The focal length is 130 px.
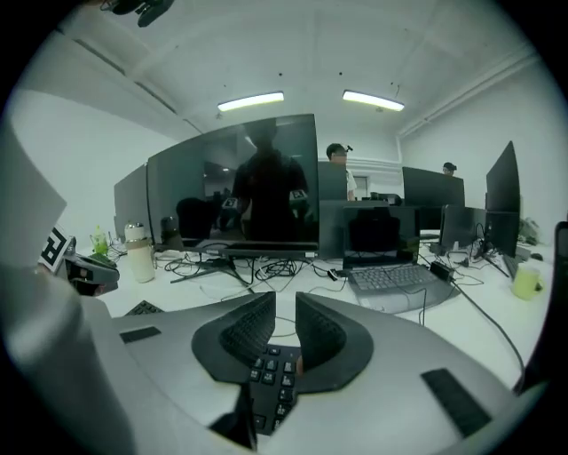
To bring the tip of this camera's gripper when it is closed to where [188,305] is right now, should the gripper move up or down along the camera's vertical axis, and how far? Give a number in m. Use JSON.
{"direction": "down", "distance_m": 0.150}

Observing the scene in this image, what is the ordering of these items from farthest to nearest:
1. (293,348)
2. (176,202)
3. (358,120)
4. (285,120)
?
1. (358,120)
2. (176,202)
3. (285,120)
4. (293,348)

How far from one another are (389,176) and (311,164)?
13.822 ft

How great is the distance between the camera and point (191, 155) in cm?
32.9

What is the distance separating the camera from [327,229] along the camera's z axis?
1.686ft

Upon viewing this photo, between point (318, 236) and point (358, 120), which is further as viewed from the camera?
point (358, 120)

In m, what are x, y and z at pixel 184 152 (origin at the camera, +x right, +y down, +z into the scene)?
(-0.320, -0.233, 0.329)

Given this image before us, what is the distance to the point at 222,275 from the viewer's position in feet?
1.42

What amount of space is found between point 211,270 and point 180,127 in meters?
3.78

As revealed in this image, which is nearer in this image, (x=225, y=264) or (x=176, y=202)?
(x=176, y=202)

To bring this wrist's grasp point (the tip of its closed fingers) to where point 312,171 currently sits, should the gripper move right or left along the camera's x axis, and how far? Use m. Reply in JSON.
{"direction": "right", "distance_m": 0.069}

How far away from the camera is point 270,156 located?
0.30m

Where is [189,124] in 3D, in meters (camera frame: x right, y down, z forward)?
(-2.478, -2.603, 2.495)

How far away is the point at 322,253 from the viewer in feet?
1.74

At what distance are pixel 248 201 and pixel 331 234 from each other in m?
0.34

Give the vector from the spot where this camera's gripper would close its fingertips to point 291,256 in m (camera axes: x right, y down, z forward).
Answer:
(0.020, 0.024, 0.238)

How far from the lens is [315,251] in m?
0.33

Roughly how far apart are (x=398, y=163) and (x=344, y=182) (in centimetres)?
353.9

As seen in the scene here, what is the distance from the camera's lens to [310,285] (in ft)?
1.23

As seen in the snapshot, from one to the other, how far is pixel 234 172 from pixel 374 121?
4088 mm

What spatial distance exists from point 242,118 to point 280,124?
12.159 feet

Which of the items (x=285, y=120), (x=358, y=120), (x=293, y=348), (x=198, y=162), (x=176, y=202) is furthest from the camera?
(x=358, y=120)

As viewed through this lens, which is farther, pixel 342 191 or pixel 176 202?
pixel 342 191

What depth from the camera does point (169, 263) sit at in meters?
0.50

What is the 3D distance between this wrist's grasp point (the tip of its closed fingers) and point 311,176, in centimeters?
26.9

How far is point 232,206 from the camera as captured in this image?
344 millimetres

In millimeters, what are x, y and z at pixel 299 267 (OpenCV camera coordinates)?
(48, 153, 487)
